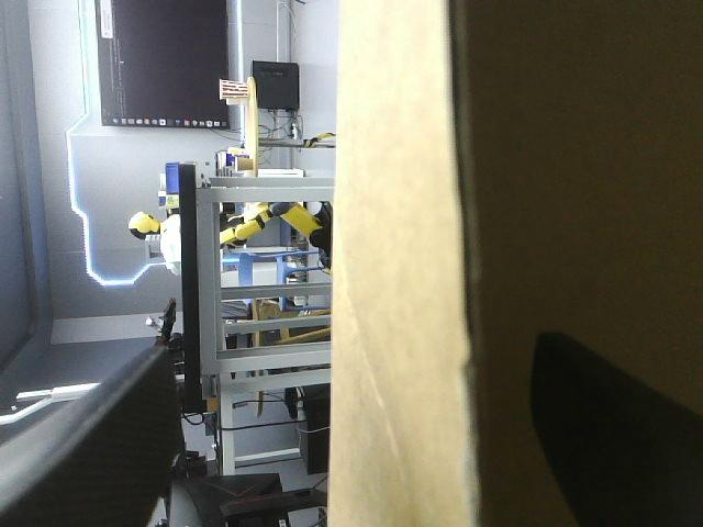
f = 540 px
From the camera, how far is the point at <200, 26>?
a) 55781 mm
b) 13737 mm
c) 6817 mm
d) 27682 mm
c
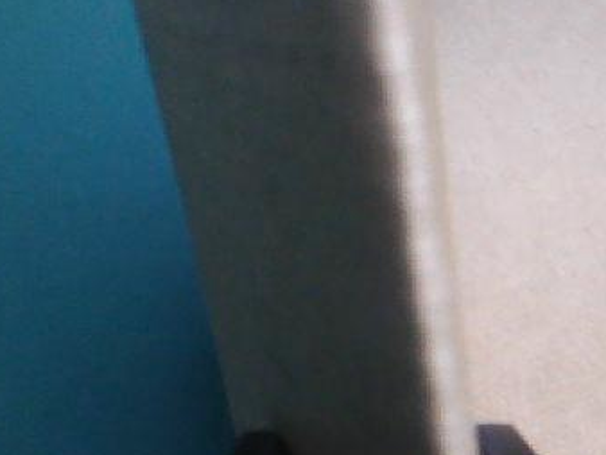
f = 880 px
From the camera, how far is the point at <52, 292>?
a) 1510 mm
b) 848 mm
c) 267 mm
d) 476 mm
c
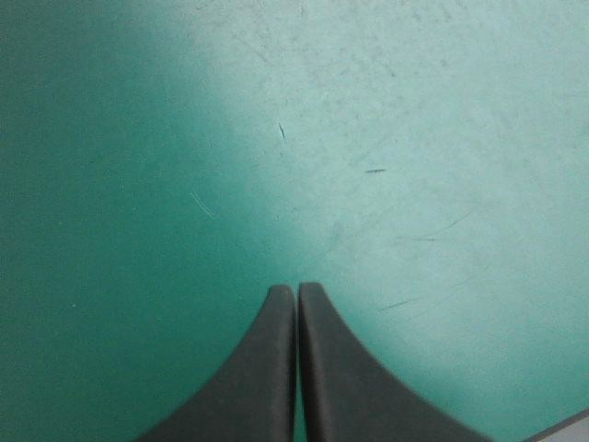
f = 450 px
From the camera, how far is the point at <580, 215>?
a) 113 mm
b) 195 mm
b
